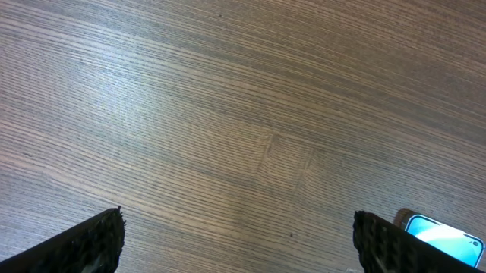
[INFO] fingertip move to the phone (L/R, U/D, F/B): 19 centimetres right, 10 centimetres down, 8 centimetres forward
